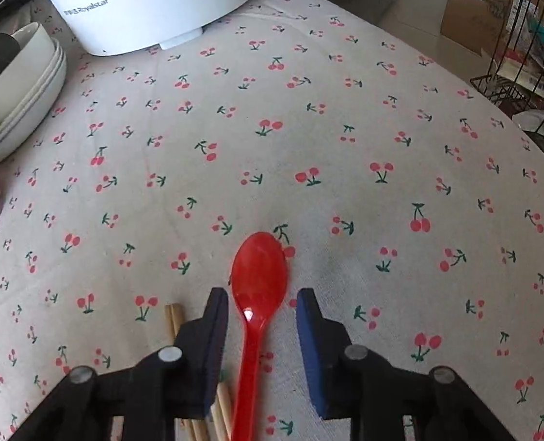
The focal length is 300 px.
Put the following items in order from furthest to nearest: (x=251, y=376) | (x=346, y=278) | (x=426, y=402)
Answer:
(x=346, y=278), (x=251, y=376), (x=426, y=402)

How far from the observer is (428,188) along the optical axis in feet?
0.505

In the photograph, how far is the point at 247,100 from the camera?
19.5 cm

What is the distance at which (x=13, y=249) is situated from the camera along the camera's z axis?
0.541 ft

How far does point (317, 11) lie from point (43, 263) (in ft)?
1.053

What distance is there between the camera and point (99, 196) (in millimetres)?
175

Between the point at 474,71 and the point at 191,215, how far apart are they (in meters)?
0.891

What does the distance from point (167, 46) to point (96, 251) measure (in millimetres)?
200

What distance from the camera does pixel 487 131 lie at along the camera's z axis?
165 millimetres

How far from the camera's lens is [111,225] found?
0.541 feet

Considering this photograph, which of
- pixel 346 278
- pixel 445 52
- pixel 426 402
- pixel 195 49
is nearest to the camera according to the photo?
pixel 426 402

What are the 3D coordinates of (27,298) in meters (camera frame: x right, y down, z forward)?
(-0.167, 0.054, 0.149)

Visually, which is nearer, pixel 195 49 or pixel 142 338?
pixel 142 338

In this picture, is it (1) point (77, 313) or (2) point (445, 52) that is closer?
(1) point (77, 313)

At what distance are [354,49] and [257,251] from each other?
18.6 centimetres

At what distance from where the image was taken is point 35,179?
0.190 m

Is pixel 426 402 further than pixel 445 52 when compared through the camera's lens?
No

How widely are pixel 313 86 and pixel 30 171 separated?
0.246 metres

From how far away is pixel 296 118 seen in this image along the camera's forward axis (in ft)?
0.602

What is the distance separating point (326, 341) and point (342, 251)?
2.66 inches

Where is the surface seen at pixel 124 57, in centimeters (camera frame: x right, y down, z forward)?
(-14.7, -16.6, 24.2)

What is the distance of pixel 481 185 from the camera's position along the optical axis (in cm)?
15.0

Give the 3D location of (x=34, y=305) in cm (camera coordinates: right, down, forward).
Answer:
(-15.9, 5.7, 14.7)
